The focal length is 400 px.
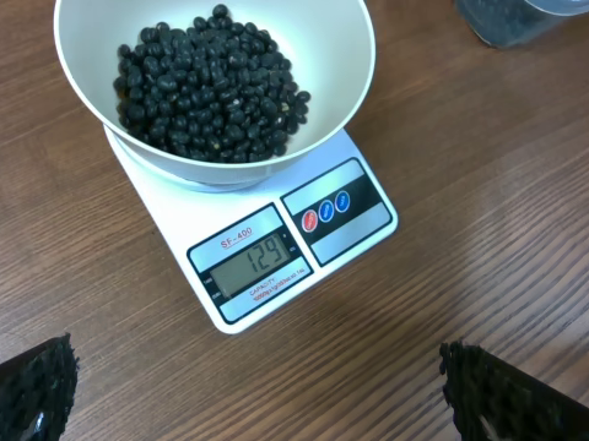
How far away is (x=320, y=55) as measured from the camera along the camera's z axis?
266 millimetres

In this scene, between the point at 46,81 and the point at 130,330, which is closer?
the point at 130,330

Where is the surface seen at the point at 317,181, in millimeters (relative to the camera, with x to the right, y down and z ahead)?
(15, -27, 283)

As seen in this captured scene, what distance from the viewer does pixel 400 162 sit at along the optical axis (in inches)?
12.97

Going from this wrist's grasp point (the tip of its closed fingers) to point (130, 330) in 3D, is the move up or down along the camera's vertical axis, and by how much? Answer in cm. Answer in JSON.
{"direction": "down", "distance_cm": 3.7}

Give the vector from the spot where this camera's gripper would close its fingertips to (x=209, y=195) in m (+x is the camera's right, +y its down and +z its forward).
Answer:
(-0.050, -0.051, 0.167)

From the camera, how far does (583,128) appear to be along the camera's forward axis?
1.262 feet

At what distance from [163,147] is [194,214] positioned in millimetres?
48

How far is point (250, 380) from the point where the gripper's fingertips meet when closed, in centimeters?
17.9

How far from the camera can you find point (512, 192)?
1.135 ft

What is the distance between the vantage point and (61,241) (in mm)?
254

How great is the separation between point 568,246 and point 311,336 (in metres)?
0.235

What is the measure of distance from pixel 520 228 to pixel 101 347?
330 mm

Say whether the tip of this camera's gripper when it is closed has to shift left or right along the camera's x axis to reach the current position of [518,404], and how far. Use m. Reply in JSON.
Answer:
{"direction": "right", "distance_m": 0.048}

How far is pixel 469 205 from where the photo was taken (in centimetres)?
33.3

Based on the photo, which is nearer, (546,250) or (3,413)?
(3,413)

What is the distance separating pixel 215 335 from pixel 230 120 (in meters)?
0.139

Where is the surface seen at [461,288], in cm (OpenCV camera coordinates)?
(12.7, 5.2, 31.0)

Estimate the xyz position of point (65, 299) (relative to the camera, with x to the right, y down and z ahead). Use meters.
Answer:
(-0.146, 0.051, 0.245)

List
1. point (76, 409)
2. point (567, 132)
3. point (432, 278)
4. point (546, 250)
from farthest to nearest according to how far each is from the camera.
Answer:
point (567, 132) → point (546, 250) → point (432, 278) → point (76, 409)

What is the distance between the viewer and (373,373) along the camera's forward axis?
27.8cm

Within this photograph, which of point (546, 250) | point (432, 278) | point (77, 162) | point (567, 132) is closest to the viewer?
point (77, 162)

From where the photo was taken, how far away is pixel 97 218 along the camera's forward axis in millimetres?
263

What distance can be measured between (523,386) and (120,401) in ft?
0.767

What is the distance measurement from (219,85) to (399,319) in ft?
0.665

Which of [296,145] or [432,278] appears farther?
[432,278]

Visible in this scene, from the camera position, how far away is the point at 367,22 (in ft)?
0.743
